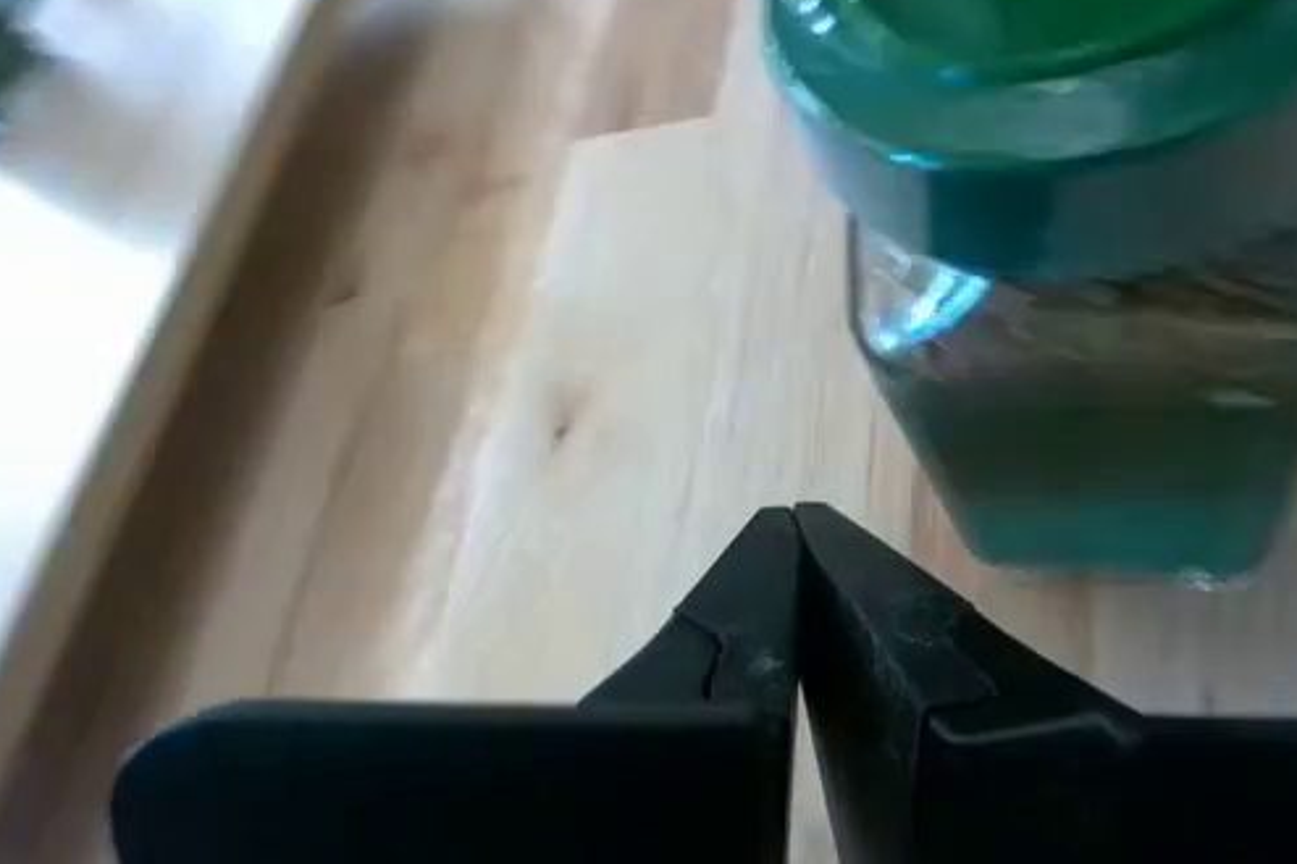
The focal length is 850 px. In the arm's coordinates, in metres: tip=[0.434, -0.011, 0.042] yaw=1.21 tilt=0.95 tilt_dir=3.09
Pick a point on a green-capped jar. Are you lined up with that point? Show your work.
Green-capped jar: at (1088, 93)
Spot straight below the gripper: (874, 639)
Offset right in the picture ≈ 0.041 m
Offset up in the picture ≈ 0.010 m
Picture right, in the arm's axes = (cos(yaw), sin(yaw)) = (cos(1.21), sin(1.21)) = (0.353, 0.936)
Picture up, in the arm's axes = (-sin(yaw), cos(yaw)) = (-0.936, 0.353)
Move = offset right × picture right + offset up × picture up = 0.041 × (0.353, 0.936) + 0.010 × (-0.936, 0.353) = (0.005, 0.042) m
New position = tip + move = (0.434, -0.011) + (0.005, 0.042) = (0.439, 0.031) m
Length of the move = √(0.005² + 0.042²) = 0.042 m
Lined up (within 0.02 m)? 0.042 ≥ 0.02, so no
